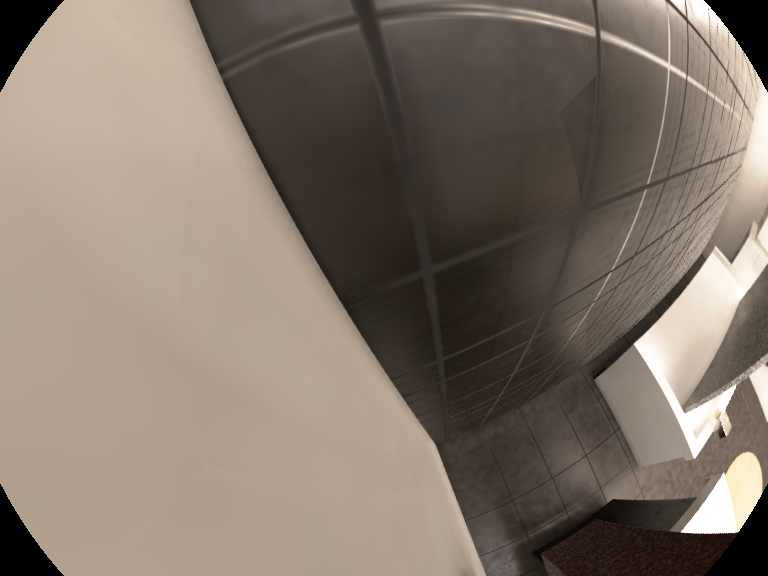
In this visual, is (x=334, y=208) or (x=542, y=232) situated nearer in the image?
(x=334, y=208)

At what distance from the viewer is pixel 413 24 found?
87 millimetres

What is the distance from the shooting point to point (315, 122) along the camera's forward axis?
11.9 centimetres

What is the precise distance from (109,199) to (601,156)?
337 millimetres

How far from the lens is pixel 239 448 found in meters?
0.040

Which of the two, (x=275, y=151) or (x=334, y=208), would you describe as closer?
(x=275, y=151)

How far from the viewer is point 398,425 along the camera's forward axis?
263mm

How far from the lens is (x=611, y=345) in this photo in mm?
1277

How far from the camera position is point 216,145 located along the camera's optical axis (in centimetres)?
7.2

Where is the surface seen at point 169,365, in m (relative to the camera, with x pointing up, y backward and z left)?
(-0.013, -0.032, 0.036)

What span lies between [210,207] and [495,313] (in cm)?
33.4

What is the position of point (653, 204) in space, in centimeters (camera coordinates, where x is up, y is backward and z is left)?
(15.2, -27.0, -49.0)

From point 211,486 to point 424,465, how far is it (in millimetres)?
405

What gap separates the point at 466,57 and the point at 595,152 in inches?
6.94

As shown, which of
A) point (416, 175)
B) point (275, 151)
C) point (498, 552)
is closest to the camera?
point (275, 151)

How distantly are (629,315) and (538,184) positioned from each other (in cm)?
124.5

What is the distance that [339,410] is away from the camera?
0.357ft

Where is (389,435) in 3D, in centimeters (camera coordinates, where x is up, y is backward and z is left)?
(-12.2, -19.2, -0.5)

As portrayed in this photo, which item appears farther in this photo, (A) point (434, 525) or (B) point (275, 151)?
(A) point (434, 525)

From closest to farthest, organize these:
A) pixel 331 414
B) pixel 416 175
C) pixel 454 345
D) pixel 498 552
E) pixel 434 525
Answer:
pixel 331 414
pixel 416 175
pixel 434 525
pixel 454 345
pixel 498 552

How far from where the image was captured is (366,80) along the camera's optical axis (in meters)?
0.108

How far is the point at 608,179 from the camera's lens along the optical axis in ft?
0.667

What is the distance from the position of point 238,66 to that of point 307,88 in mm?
41
